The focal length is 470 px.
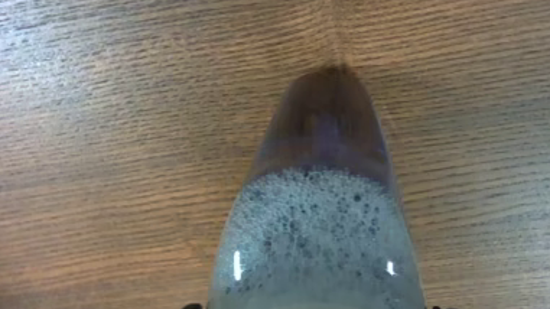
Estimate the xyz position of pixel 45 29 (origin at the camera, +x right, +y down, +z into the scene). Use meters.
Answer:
(-0.085, -0.047, 0.185)

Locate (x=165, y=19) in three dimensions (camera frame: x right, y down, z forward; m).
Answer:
(-0.040, -0.050, 0.178)

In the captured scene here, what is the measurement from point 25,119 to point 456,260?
19.1cm

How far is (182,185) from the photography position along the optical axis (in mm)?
203

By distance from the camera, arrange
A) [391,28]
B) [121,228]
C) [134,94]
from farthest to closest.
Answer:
[121,228] > [134,94] > [391,28]

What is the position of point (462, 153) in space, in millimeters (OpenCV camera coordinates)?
(76, 0, 183)

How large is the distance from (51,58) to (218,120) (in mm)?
67

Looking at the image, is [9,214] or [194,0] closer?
[194,0]

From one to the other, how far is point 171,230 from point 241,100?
6.9cm

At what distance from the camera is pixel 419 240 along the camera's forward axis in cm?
20.0

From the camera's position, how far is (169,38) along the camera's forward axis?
18.1 cm

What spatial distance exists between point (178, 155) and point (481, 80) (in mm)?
124

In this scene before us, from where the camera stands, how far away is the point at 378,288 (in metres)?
0.086

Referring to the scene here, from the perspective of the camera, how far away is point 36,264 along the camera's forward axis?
0.228m

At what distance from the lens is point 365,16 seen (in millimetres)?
168

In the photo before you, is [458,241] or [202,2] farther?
[458,241]

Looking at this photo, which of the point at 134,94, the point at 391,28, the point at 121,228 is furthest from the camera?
the point at 121,228

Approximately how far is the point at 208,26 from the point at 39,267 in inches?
5.48

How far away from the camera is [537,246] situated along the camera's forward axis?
194mm

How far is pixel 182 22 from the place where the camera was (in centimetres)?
17.8

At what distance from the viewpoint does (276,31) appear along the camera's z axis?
175mm

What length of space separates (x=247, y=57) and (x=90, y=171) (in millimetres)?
84
